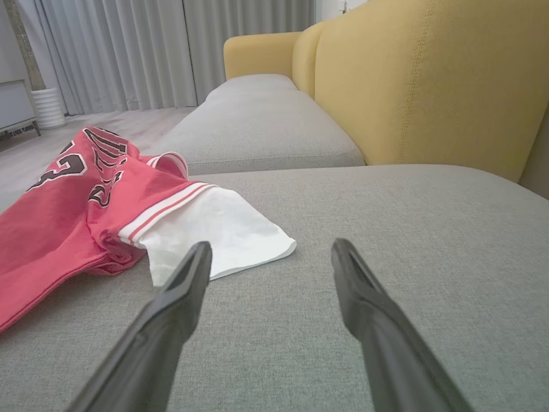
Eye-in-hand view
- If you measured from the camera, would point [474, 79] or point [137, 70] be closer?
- Point [474, 79].
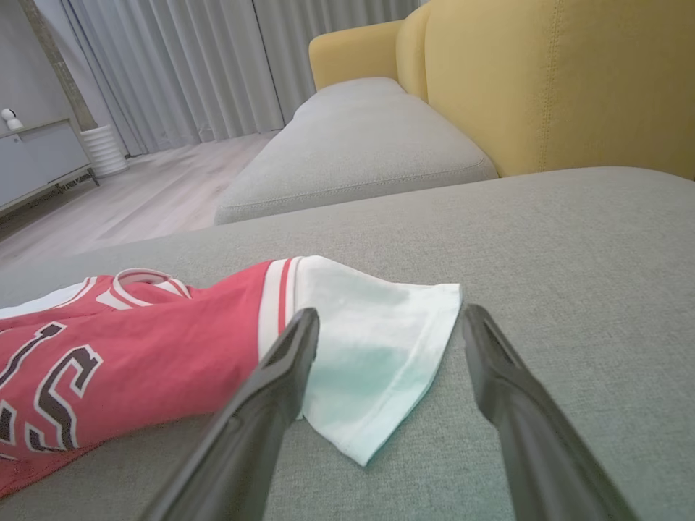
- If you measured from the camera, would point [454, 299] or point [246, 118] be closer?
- Point [454, 299].
